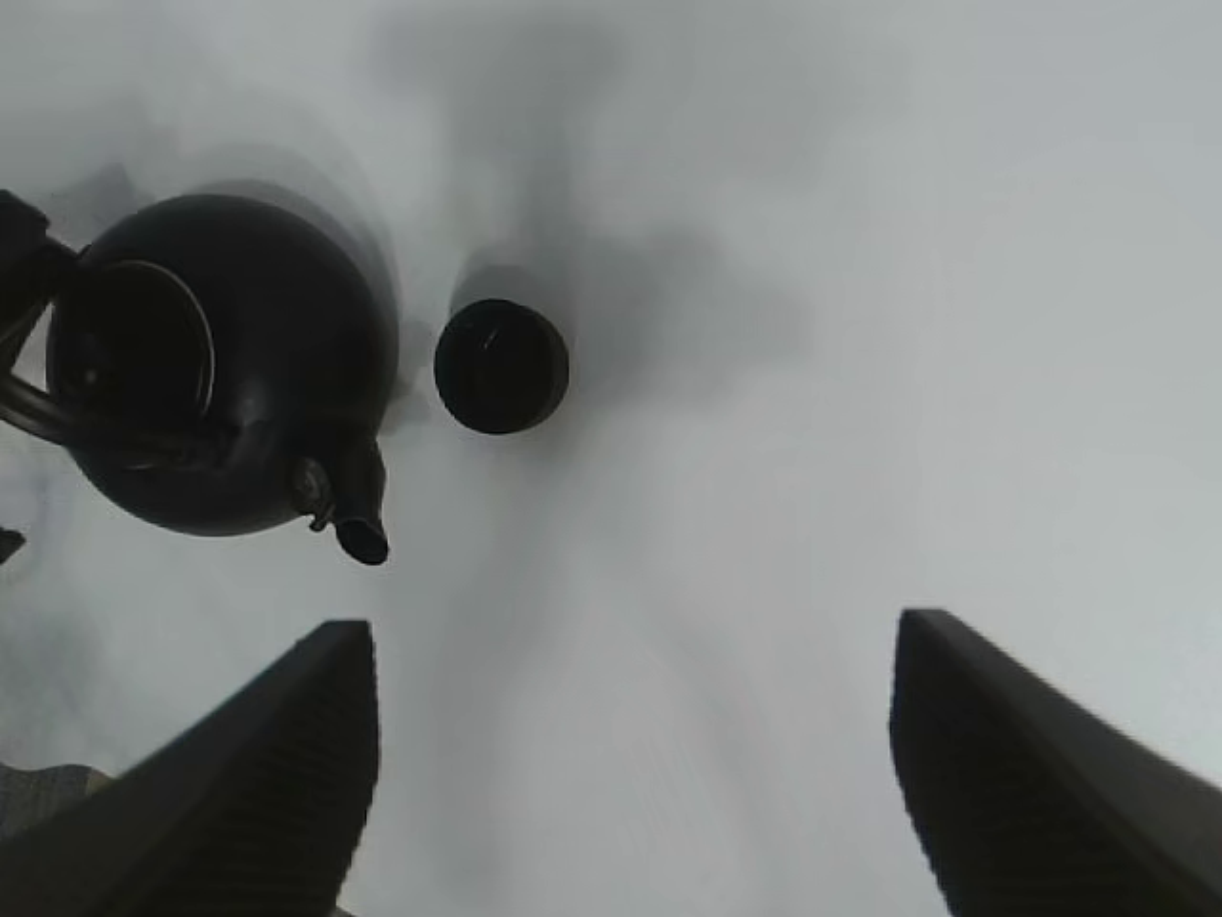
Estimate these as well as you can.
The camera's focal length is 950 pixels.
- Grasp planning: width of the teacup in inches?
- 2.1 inches
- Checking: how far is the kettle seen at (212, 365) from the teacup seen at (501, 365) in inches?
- Around 4.2 inches, point to point.
